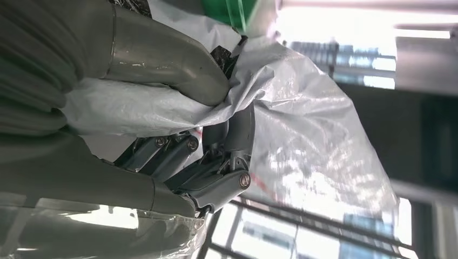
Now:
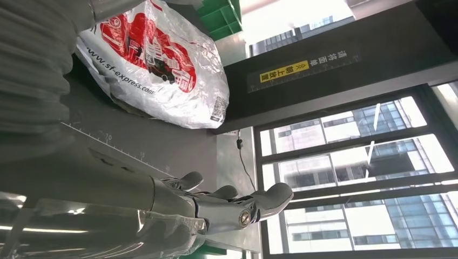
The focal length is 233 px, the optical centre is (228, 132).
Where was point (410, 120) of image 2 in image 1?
hidden
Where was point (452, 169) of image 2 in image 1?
[410, 244]
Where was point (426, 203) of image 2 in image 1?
out of view
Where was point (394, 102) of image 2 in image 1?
hidden
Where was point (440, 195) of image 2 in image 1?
out of view
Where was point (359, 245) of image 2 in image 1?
out of view
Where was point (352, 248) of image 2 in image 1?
out of view
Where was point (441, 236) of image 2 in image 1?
out of view
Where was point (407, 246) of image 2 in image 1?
out of view
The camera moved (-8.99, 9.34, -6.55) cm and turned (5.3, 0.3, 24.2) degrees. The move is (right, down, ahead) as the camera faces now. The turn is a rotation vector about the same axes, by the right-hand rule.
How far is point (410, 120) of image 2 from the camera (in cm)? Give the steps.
Same point in image 1: hidden, so can't triangulate
Depth by eye ≈ 273.1 cm
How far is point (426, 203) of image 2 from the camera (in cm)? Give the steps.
Same point in image 1: out of view, so can't triangulate
Depth by eye ≈ 236.9 cm
